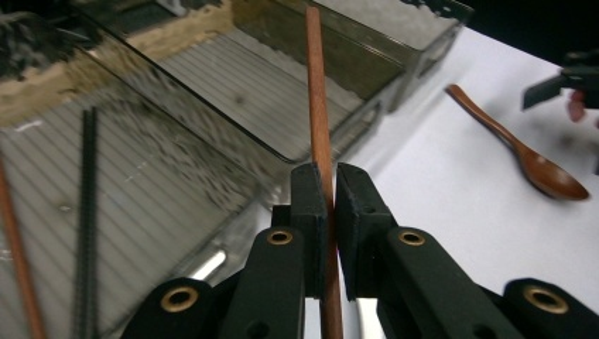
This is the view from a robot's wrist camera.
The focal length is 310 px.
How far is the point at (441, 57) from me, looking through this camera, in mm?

368 millimetres

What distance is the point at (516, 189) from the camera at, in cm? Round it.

29 centimetres

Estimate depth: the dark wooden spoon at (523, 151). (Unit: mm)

308 millimetres

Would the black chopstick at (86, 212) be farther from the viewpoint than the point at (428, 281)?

yes

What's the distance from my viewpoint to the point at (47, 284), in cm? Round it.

19 centimetres

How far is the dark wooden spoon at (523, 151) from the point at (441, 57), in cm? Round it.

14 centimetres

